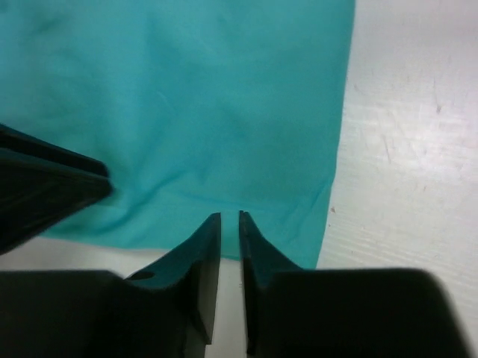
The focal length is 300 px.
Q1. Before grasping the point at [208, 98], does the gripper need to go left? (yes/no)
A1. yes

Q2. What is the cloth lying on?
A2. The cloth is lying on a pale, flat surface.

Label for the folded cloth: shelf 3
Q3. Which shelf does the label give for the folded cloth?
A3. The label gives shelf 3 for the folded cloth.

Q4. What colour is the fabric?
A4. Teal

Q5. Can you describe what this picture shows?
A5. A piece of plain cloth lies spread out on a pale, lightly marked surface. Dark gripper fingers reach in from the bottom edge, and another dark, blurry object pokes in from the left.

